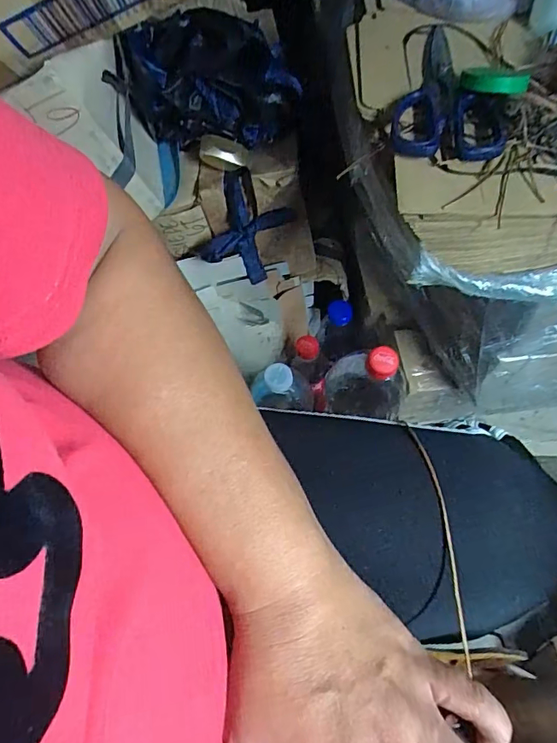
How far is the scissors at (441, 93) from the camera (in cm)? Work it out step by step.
Edges: (433, 25), (433, 158)
Physical size across the line of sight: about 10.9 cm
Size in pixels = 158 - 25 = 133 px
Focal length: about 480 px
Depth = focal length * physical size / size in pixels = 480 * 10.9 / 133 = 39.3 cm
